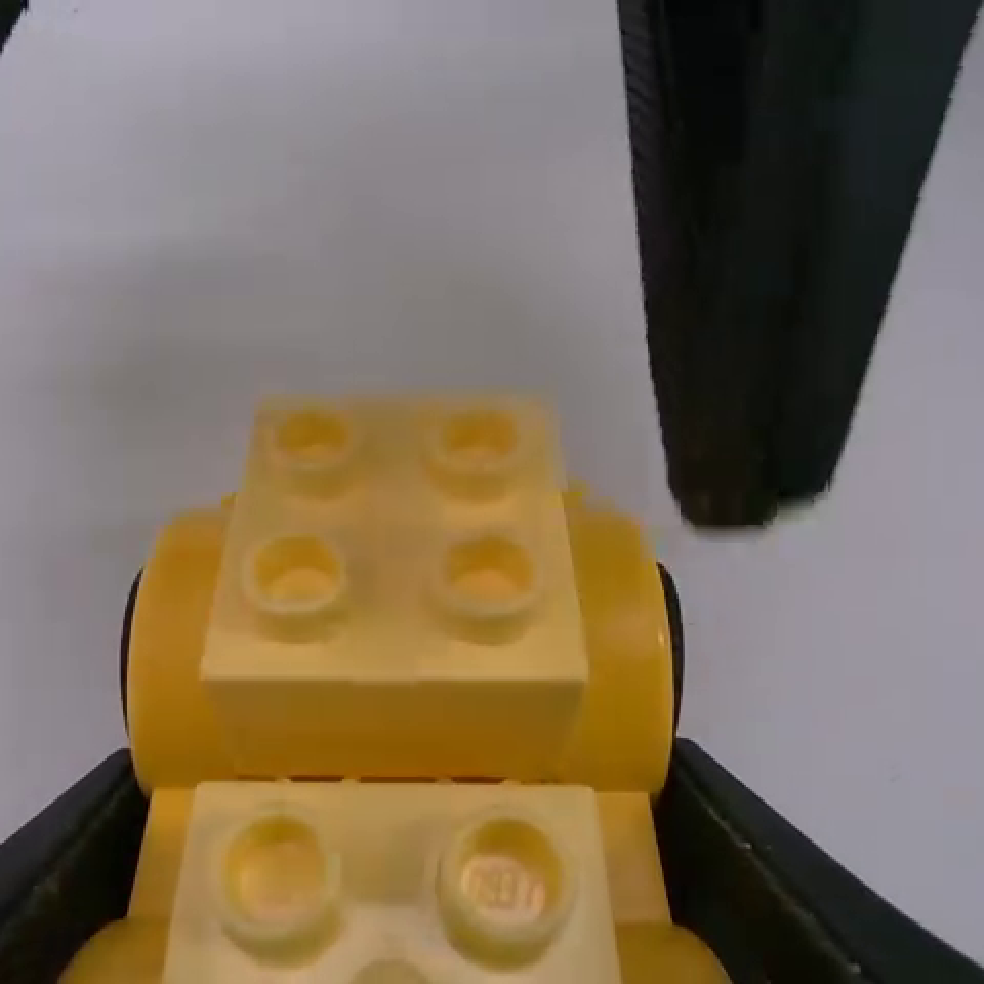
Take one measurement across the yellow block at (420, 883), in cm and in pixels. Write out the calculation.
Actual span ≈ 3.3 cm
Opposite edges: (179, 883), (607, 883)
Apparent span = 607 - 179 = 428 px
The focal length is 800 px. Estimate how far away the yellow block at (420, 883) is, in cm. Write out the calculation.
Distance from the camera = focal length · actual span / apparent span = 800 · 3.3 / 428 = 6.2 cm
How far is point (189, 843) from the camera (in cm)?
6.2
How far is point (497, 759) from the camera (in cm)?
7.3
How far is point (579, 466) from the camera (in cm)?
13.7
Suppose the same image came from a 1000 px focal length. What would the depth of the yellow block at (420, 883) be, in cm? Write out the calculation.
Distance from the camera = focal length · actual span / apparent span = 1000 · 3.3 / 428 = 7.7 cm
